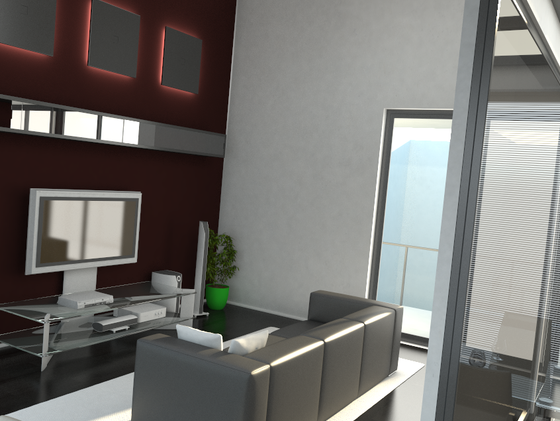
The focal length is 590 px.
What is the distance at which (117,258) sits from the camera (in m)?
6.30

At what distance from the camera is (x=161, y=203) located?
7.11 metres

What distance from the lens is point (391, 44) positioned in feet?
22.7

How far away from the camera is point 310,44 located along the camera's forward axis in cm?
744

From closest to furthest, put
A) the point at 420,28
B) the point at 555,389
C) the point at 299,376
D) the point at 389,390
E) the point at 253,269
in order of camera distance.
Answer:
1. the point at 555,389
2. the point at 299,376
3. the point at 389,390
4. the point at 420,28
5. the point at 253,269

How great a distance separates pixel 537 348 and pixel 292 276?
5.70 m

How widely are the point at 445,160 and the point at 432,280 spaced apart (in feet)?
4.52

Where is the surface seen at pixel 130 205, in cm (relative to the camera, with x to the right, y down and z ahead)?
(-164, -5, 638)

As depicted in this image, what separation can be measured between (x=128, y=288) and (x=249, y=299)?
6.56ft

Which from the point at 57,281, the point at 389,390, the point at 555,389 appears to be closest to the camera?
the point at 555,389

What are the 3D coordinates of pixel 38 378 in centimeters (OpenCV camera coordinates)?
(-197, 136, 470)

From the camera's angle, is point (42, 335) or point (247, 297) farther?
point (247, 297)

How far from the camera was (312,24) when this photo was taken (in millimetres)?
7422

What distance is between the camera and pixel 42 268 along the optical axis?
18.0 feet

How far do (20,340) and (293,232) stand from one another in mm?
3579

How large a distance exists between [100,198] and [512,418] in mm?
4871

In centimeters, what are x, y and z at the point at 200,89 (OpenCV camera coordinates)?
(-103, -156, 752)

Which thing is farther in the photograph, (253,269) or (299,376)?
(253,269)

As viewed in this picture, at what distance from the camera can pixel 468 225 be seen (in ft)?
6.69

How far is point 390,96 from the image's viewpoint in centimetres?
692

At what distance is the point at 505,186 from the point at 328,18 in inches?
229

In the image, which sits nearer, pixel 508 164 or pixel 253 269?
pixel 508 164

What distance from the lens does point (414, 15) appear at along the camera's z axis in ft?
22.2
